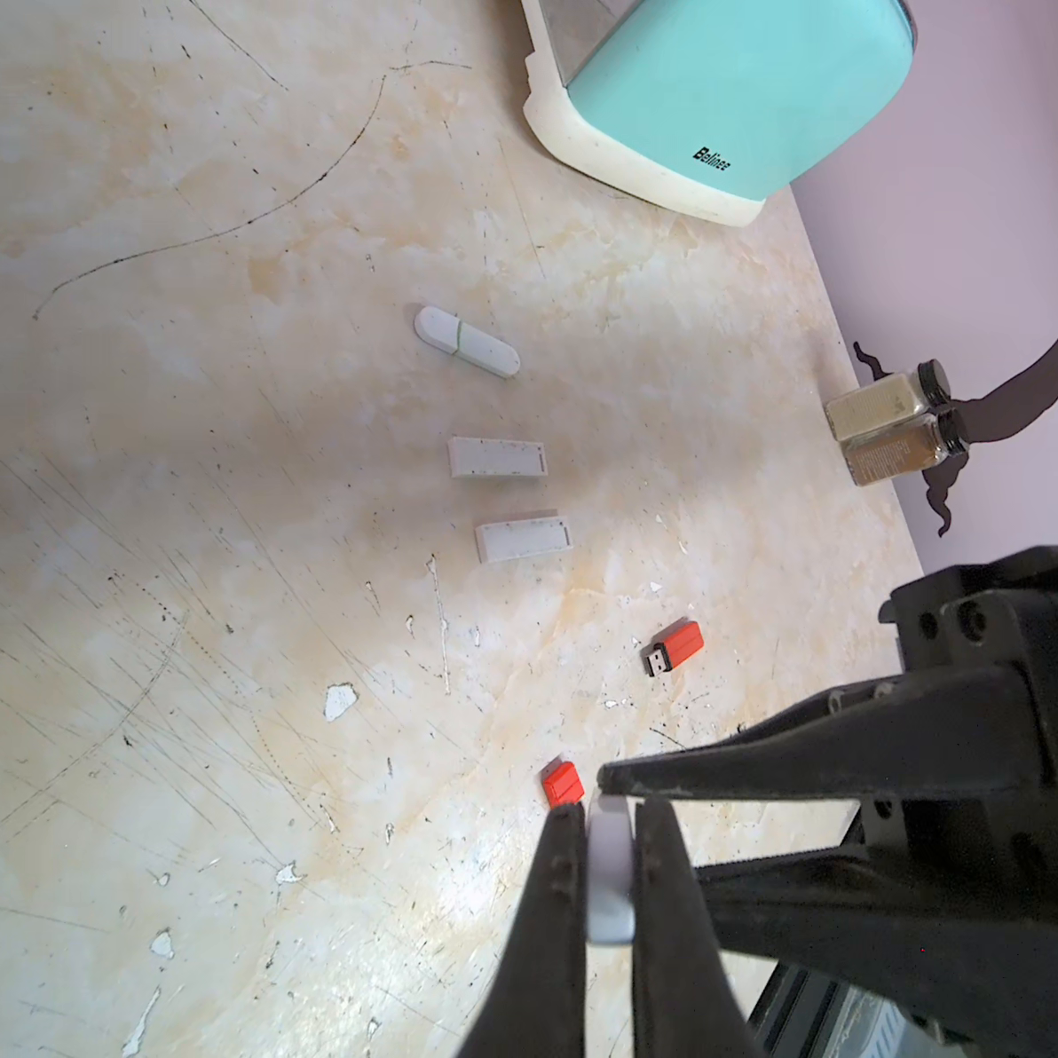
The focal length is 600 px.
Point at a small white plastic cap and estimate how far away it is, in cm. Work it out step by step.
Pixel: (607, 819)
Endpoints: (610, 795), (610, 944)
Size in the image = 944 − 795 = 149 px
Real size ≈ 2.1 cm
Depth = focal length × real size / size in the image = 600 × 2.1 / 149 = 8.5 cm
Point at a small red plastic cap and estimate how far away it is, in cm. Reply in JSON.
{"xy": [560, 782], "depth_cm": 28.4}
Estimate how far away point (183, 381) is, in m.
0.220
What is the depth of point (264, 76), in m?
0.271
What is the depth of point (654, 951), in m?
0.064
